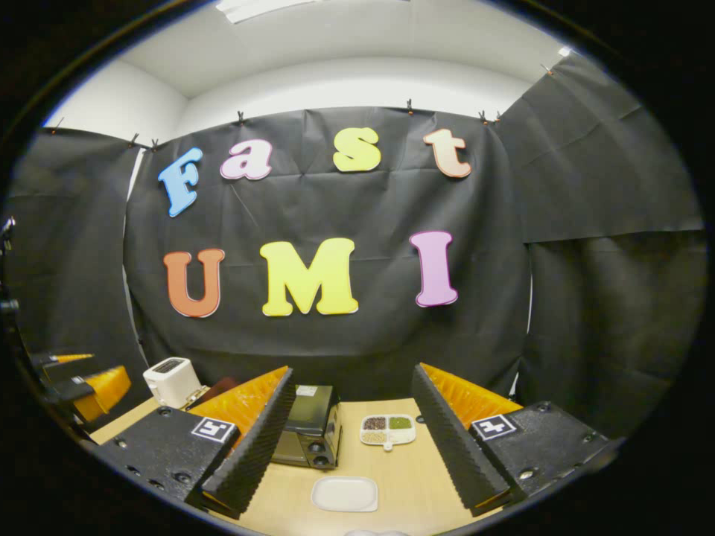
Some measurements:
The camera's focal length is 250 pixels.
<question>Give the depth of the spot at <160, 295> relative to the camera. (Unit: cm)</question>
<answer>The estimated depth of the spot at <160, 295> from the camera is 72.3 cm.</answer>
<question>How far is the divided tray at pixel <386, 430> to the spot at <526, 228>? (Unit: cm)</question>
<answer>The estimated distance from the spot at <526, 228> to the divided tray at pixel <386, 430> is 99.0 cm.</answer>
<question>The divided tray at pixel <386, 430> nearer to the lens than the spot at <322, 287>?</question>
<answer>yes</answer>
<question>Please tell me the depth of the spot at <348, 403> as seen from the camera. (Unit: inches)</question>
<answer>The distance from the camera to the spot at <348, 403> is 28.2 in.</answer>
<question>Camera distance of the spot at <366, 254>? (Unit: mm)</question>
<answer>The distance from the camera to the spot at <366, 254> is 844 mm.</answer>
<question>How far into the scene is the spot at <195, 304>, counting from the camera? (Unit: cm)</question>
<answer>From where the picture was taken, the spot at <195, 304> is about 74.7 cm away.</answer>
